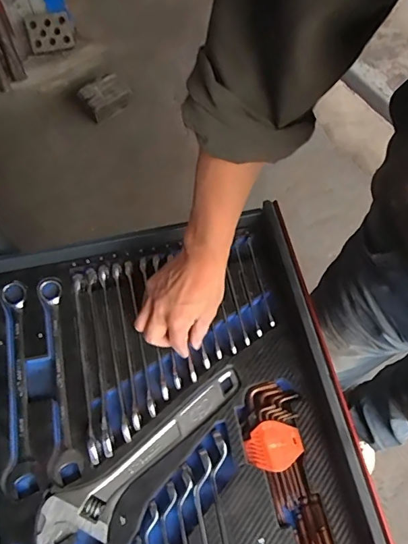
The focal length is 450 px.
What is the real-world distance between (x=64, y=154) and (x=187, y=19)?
2.640ft

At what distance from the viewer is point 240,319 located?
606 millimetres

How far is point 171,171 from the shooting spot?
5.510ft

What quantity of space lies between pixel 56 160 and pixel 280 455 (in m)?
1.374

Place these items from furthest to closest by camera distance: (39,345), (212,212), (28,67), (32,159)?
(28,67) > (32,159) > (39,345) > (212,212)

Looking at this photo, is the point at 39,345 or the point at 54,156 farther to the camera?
the point at 54,156

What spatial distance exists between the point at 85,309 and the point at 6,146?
3.892ft

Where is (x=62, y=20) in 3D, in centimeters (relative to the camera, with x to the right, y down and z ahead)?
(-53.8, -94.9, 177.5)

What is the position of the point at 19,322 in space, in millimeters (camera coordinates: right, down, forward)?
(-249, 68, 602)

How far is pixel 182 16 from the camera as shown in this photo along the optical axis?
6.259 ft

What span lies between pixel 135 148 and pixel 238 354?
1.307 m

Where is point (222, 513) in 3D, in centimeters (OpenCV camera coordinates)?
(2.1, 27.4, 49.3)

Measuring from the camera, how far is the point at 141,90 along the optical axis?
1.773 metres

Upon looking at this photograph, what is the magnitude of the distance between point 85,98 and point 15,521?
1.489m

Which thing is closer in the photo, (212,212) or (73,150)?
(212,212)

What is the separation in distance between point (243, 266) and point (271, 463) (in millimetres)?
262

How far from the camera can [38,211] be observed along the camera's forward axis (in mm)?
1535

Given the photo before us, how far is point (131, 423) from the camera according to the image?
534mm

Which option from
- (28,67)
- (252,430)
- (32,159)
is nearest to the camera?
(252,430)

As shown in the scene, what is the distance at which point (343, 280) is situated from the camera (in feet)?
1.929

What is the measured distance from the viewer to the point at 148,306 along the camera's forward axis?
53.2 centimetres

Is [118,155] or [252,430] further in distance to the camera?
[118,155]

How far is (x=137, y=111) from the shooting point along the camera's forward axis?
69.10 inches
